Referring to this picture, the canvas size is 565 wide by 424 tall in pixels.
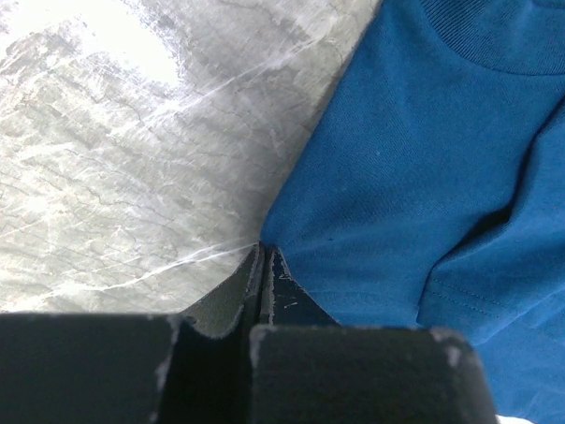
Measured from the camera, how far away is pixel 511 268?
0.180 meters

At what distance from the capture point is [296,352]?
3.2 cm

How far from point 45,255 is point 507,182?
20.1 centimetres

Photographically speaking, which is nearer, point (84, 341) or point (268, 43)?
point (84, 341)

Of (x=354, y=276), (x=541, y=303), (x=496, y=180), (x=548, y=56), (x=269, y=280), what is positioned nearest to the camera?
(x=269, y=280)

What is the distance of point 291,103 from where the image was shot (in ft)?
0.433

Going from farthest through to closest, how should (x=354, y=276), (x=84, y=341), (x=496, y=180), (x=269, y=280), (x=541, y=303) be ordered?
(x=541, y=303)
(x=354, y=276)
(x=496, y=180)
(x=269, y=280)
(x=84, y=341)

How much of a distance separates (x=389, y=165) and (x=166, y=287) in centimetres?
11.8

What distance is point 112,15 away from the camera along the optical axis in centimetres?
11.0

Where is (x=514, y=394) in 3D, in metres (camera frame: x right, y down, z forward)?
(0.168, 0.132, 0.262)

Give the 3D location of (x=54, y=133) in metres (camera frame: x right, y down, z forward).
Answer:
(-0.081, -0.028, 0.129)

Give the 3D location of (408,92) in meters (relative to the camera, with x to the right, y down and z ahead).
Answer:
(0.045, -0.043, 0.131)

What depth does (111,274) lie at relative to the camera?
0.169m

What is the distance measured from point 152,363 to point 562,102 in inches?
6.53

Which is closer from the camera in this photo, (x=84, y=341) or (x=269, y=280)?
(x=84, y=341)

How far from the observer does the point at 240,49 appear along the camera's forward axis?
0.393ft

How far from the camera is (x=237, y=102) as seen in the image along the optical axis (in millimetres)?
130

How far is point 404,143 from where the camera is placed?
0.462 ft

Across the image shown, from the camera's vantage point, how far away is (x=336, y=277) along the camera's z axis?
0.568 feet

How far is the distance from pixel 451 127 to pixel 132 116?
0.388 feet

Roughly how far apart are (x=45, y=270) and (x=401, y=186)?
0.527ft

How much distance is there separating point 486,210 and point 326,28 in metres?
0.104

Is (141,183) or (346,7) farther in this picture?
(141,183)
